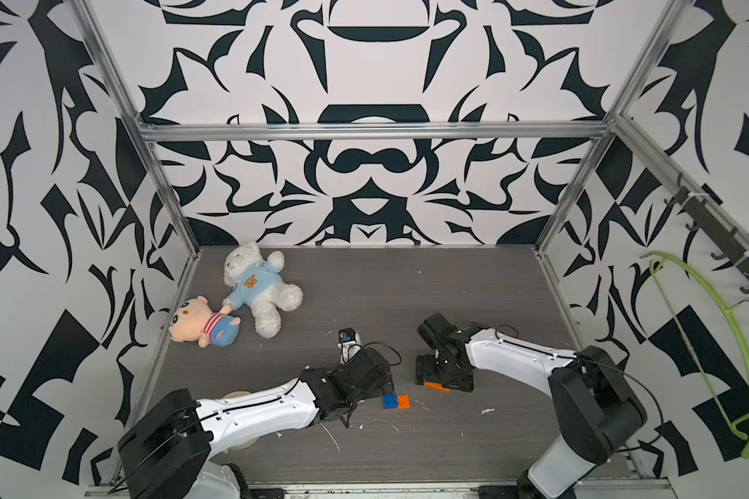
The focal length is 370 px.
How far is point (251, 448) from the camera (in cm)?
82.5
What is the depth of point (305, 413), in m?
0.552
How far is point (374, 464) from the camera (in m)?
0.818
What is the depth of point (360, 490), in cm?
78.5
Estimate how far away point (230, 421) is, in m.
0.468
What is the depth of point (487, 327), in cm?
67.4
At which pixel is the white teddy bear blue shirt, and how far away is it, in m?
(265, 293), 1.016 m
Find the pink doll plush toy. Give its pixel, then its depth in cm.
(221, 329), 93.7 cm
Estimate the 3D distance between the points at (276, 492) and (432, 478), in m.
0.331
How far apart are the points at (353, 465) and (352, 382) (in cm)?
29.2
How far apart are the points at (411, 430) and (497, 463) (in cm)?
19.8
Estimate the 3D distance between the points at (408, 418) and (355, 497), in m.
0.209
